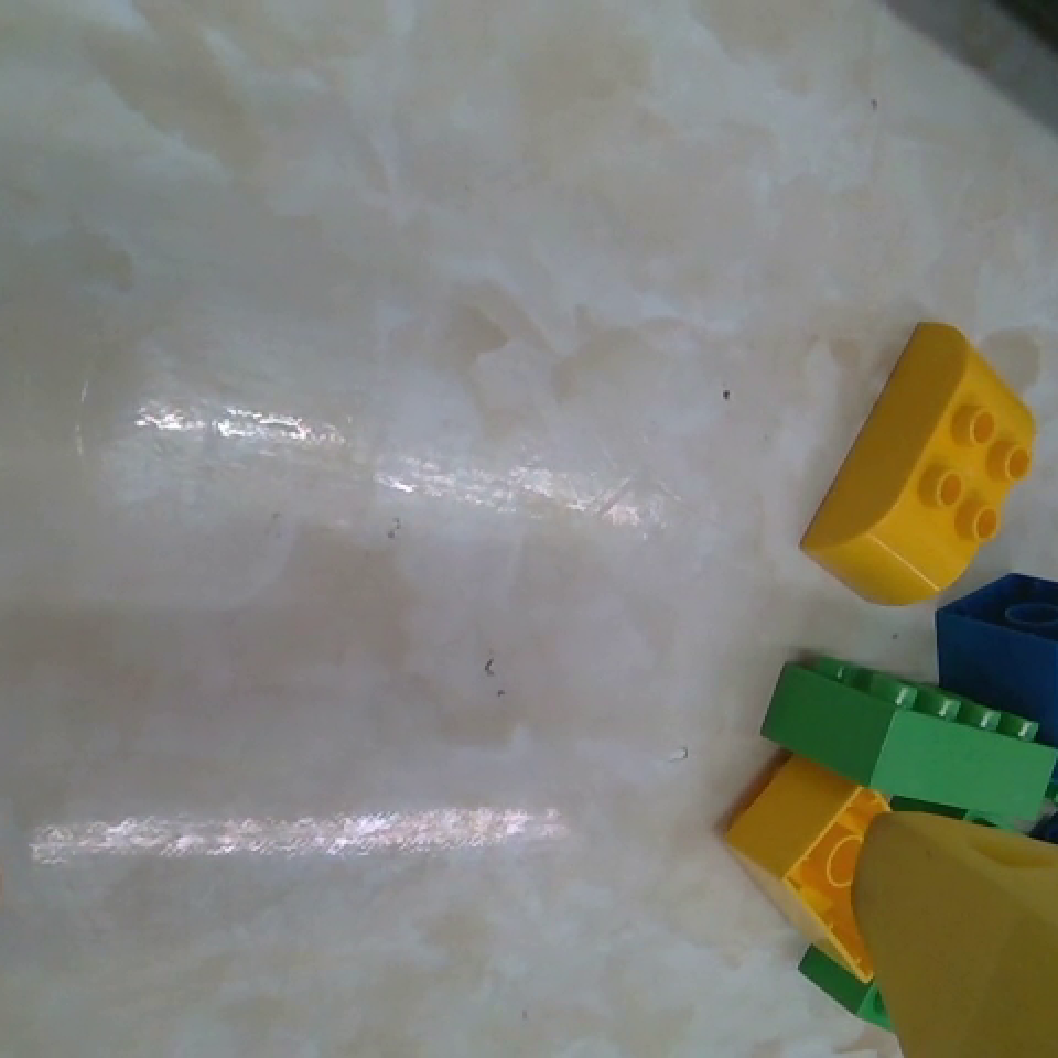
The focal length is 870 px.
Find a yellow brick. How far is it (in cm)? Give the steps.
Location: (944, 446)
Edge pixels: (866, 598), (989, 369)
Size in pixels = sqrt((989 - 866)^2 + (598 - 369)^2) = 260 px
Physical size ≈ 5.9 cm
Distance from the camera = focal length * physical size / size in pixels = 870 * 5.9 / 260 = 19.7 cm
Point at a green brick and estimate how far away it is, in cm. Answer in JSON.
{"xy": [909, 739], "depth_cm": 18.7}
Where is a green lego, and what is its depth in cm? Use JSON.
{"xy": [860, 997], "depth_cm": 21.9}
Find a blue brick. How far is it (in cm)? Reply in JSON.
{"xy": [1037, 649], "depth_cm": 20.8}
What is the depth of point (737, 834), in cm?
20.9
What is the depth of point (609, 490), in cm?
18.3
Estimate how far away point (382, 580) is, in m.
0.17
